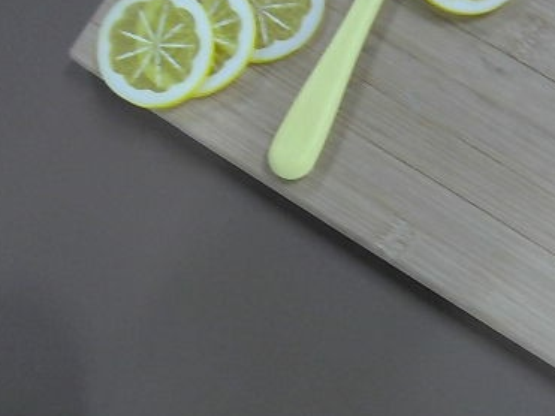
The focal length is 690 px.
- Check whether the distance from the camera to pixel (210, 343) is below 0.6 meters. Return a boolean.
- true
- What's the distance from my viewpoint to pixel (198, 222), in metres?
- approx. 0.347 meters
- Say the depth of pixel (398, 159). I need it in metres.
- approx. 0.315 meters
- Next, the distance between pixel (398, 159) and pixel (253, 356). I need it in metres.
- approx. 0.117 meters
- Let me know the depth of pixel (172, 59). I need it in metres.
- approx. 0.335 meters
- Roughly how far is pixel (210, 343) from pixel (130, 220) in the actual scene, in metres?
- approx. 0.073 meters
